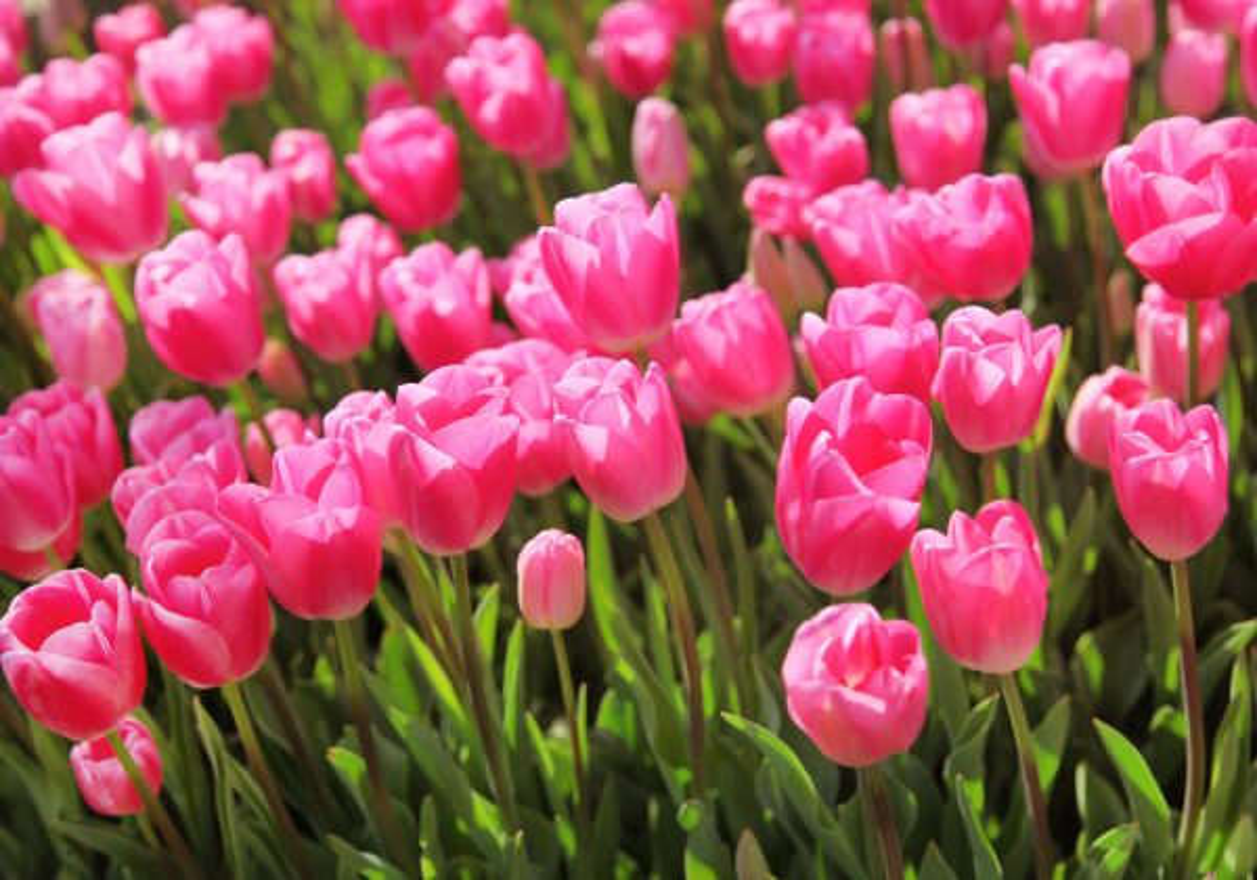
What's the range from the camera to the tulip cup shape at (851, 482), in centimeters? The depth is 86.7 centimeters.
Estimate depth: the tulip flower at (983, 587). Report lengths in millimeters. The tulip flower at (983, 587) sits about 880 millimeters away.
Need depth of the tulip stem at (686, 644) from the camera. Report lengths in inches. Around 39.6 inches.
